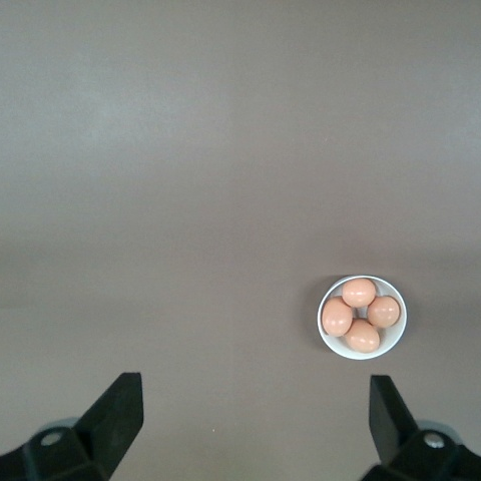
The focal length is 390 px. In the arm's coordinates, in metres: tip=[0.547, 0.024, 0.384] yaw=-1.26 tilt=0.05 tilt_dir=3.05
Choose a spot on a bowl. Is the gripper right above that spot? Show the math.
Bowl: pixel (390, 335)
Spot straight below the gripper: (280, 238)
Gap right in the picture ≈ 0.149 m
Gap up in the picture ≈ -0.130 m
Picture right, in the arm's axes = (cos(yaw), sin(yaw)) = (cos(-1.26), sin(-1.26)) = (0.306, -0.952)
Picture up, in the arm's axes = (-sin(yaw), cos(yaw)) = (0.952, 0.306)
Move = gap right * picture right + gap up * picture up = 0.149 * (0.306, -0.952) + (-0.130) * (0.952, 0.306) = (-0.078, -0.182) m
New position = tip + move = (0.547, 0.024) + (-0.078, -0.182) = (0.469, -0.158) m
Length of the move = sqrt((-0.078)^2 + (-0.182)^2) = 0.198 m
Lined up (within 0.02 m)? 0.198 >= 0.02, so no
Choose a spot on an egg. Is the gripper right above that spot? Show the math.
Egg: pixel (337, 316)
Spot straight below the gripper: (280, 238)
Gap right in the picture ≈ 0.076 m
Gap up in the picture ≈ -0.098 m
Picture right, in the arm's axes = (cos(yaw), sin(yaw)) = (cos(-1.26), sin(-1.26)) = (0.306, -0.952)
Picture up, in the arm's axes = (-sin(yaw), cos(yaw)) = (0.952, 0.306)
Move = gap right * picture right + gap up * picture up = 0.076 * (0.306, -0.952) + (-0.098) * (0.952, 0.306) = (-0.070, -0.102) m
New position = tip + move = (0.547, 0.024) + (-0.070, -0.102) = (0.477, -0.078) m
Length of the move = sqrt((-0.070)^2 + (-0.102)^2) = 0.124 m
Lined up (within 0.02 m)? 0.124 >= 0.02, so no
